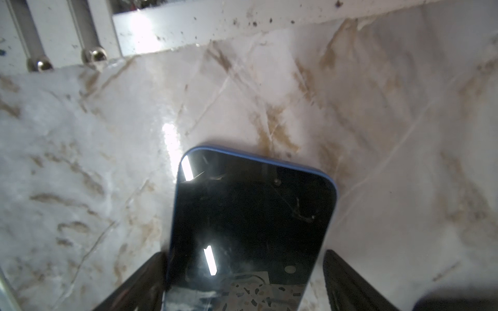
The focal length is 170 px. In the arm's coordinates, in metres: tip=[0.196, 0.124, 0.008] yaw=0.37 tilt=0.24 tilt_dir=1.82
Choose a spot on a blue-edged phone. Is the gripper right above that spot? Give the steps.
Blue-edged phone: at (255, 205)
Where the gripper would land: (246, 260)
Gap right in the picture ≈ 0.004 m
Gap up in the picture ≈ 0.035 m
Picture right, in the arm's axes = (cos(yaw), sin(yaw)) = (cos(0.37), sin(0.37)) = (0.932, 0.362)
Picture up, in the arm's axes = (-sin(yaw), cos(yaw)) = (-0.362, 0.932)
Move = gap right × picture right + gap up × picture up = 0.004 × (0.932, 0.362) + 0.035 × (-0.362, 0.932) = (-0.009, 0.034) m
Target = tip + move = (0.196, 0.124) + (-0.009, 0.034) = (0.187, 0.158) m
Length of the move = √((-0.009)² + 0.034²) = 0.035 m
Lined up (within 0.02 m)? 0.035 ≥ 0.02, so no
